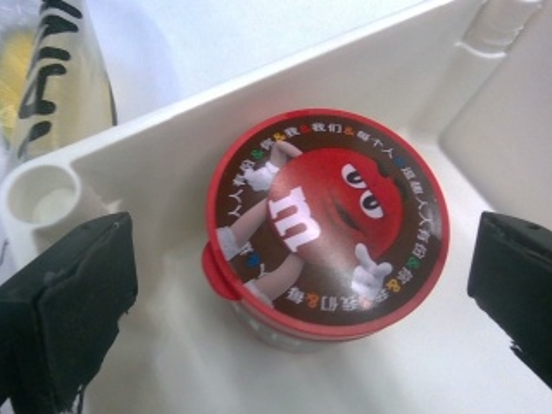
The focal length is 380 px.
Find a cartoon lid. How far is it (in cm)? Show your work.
Pixel: (328, 219)
Edge pixels: (212, 190), (444, 255)
Apparent span = √((444 − 212)² + (255 − 190)²) = 241 px
True span ≈ 6.2 cm
Depth = focal length × true span / apparent span = 380 × 6.2 / 241 = 9.8 cm
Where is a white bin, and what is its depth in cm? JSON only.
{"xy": [513, 112], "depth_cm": 16.2}
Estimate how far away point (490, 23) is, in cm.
14.4
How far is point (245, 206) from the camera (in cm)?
9.6
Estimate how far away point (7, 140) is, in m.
0.163
